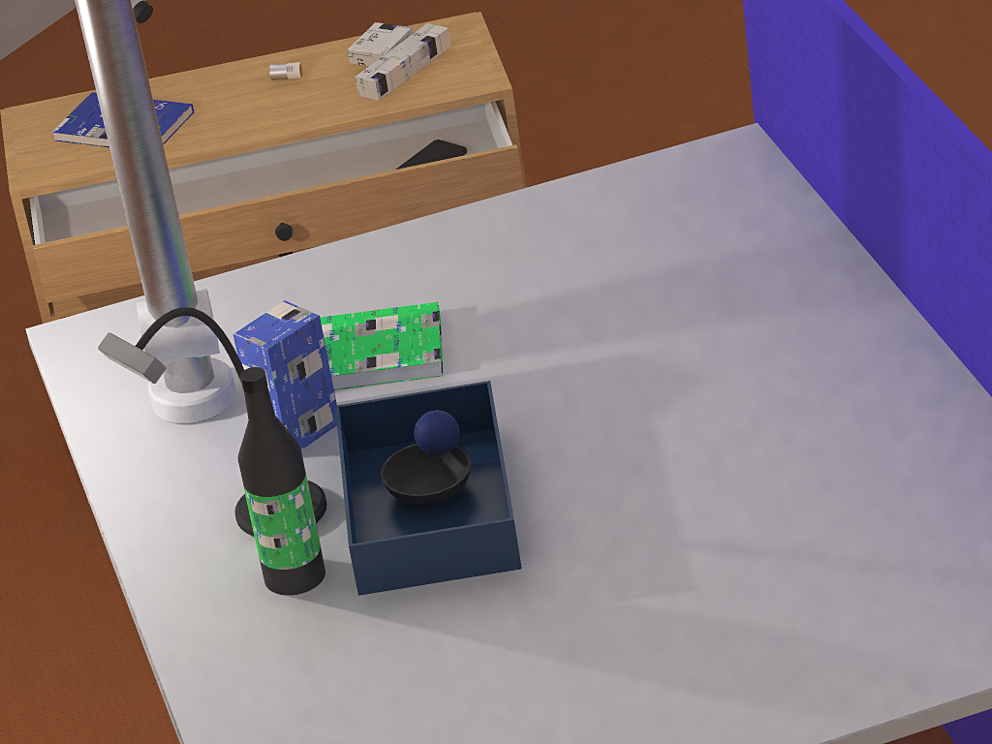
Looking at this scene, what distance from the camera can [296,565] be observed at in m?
3.76

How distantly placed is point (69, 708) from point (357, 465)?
1044 mm

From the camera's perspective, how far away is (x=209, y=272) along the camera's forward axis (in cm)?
504.3

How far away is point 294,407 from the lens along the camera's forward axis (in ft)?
13.09

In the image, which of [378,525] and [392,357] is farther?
[392,357]

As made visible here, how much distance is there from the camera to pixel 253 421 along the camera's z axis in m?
3.66

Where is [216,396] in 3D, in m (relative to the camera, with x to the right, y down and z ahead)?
(-0.368, 0.032, 4.101)

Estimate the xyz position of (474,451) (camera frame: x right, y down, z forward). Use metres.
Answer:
(-0.028, 0.102, 3.971)

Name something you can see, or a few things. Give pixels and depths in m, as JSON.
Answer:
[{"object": "book", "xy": [384, 346], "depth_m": 4.161}, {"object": "ball", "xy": [436, 433], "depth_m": 3.881}]

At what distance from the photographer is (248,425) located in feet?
12.06

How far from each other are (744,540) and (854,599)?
179 millimetres

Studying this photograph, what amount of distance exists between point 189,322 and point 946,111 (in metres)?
1.01

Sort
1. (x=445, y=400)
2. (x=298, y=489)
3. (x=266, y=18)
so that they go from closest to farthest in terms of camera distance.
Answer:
(x=298, y=489) < (x=445, y=400) < (x=266, y=18)

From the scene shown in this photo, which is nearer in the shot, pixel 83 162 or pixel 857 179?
pixel 857 179

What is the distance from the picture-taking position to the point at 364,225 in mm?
4881

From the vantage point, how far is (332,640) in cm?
369.7

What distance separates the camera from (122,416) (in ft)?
13.60

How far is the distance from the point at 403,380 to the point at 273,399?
0.23m
